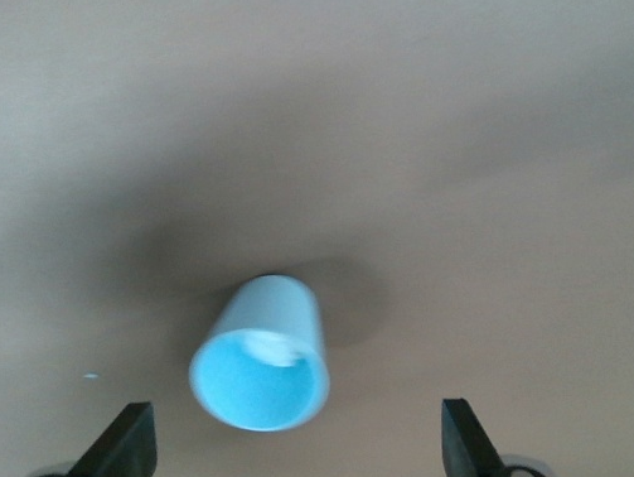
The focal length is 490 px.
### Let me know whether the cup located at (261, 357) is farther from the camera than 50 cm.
no

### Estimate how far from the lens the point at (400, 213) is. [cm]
32.4 cm

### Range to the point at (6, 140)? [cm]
31.9 cm

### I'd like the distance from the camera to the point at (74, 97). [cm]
30.4 cm

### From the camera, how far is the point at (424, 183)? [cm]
31.4 cm

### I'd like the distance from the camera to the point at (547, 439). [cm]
40.0 cm

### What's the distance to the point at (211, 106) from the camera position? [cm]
30.2 cm

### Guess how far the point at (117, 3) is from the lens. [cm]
28.0 cm

